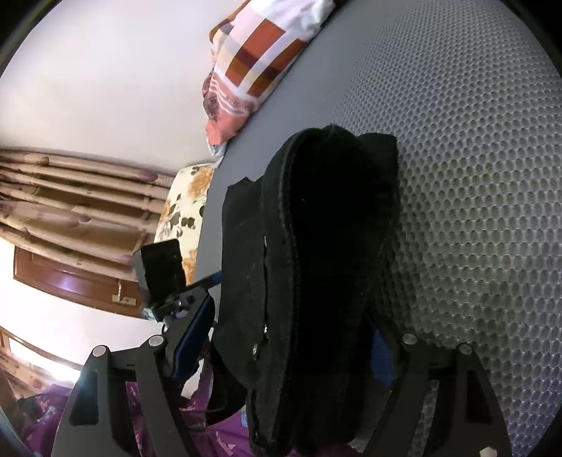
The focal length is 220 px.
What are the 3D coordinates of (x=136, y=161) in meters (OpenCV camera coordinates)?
(-0.917, -0.488, 1.088)

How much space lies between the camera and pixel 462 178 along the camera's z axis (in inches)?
2.99

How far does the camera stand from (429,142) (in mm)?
96

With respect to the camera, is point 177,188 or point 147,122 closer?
point 147,122

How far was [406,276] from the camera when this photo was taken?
0.330 ft

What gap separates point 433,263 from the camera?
8.7 cm

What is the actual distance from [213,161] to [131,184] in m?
0.57

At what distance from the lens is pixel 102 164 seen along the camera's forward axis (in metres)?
0.98

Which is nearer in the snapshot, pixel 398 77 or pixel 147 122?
pixel 398 77

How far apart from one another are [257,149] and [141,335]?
4.619ft

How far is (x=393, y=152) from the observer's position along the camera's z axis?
0.373 ft

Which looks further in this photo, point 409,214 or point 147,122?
point 147,122

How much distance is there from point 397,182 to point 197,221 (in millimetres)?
909

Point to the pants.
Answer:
[316, 246]

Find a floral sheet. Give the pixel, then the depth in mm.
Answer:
(185, 210), 948 mm

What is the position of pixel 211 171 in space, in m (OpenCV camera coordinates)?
(-0.333, -0.322, 0.963)

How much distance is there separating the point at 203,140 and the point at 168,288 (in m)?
0.82

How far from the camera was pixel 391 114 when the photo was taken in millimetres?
122

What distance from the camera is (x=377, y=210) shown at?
0.342 feet
